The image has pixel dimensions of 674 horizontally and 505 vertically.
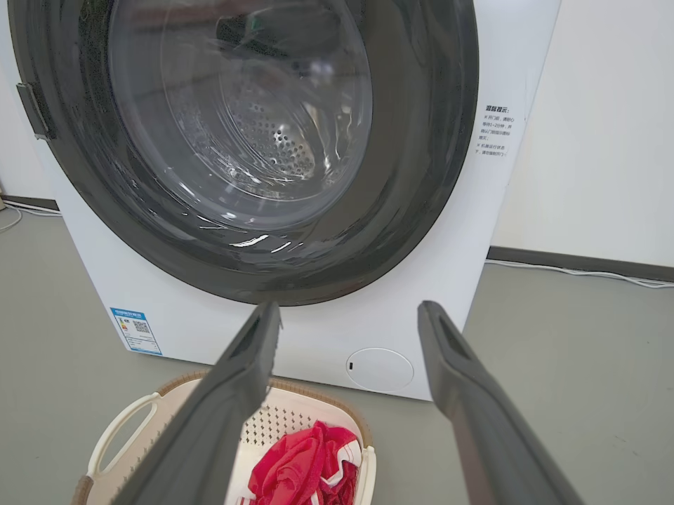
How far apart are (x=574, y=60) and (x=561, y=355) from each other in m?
0.603

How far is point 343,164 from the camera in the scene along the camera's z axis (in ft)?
1.287

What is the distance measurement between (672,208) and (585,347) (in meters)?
0.409

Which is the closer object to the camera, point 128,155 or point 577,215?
point 128,155

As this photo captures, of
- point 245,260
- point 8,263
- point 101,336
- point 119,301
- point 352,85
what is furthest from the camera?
point 8,263

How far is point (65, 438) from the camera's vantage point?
0.549 meters

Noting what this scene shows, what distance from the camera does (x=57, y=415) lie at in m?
0.584

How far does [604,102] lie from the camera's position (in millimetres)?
681

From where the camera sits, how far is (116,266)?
0.541m

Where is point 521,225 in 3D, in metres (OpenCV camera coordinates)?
(0.485, -0.070, 0.881)

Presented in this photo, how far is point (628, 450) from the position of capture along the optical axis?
533mm

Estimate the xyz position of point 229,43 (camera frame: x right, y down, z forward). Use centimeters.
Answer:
(-11.7, -22.7, 36.6)

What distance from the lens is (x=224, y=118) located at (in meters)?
0.419

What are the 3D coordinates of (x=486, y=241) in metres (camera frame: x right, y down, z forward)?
(0.177, -0.012, 0.400)

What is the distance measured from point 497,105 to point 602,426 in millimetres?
593

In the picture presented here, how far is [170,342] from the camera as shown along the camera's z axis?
0.626 m

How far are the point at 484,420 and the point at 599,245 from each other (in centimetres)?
103.3

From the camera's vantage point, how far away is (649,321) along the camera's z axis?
2.535 ft

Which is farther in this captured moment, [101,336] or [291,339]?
[101,336]

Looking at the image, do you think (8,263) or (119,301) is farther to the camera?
(8,263)

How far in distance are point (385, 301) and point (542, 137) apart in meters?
0.580

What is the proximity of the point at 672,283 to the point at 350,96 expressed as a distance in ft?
3.440

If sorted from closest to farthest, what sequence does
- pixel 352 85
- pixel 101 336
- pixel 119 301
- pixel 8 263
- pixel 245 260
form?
pixel 352 85
pixel 245 260
pixel 119 301
pixel 101 336
pixel 8 263
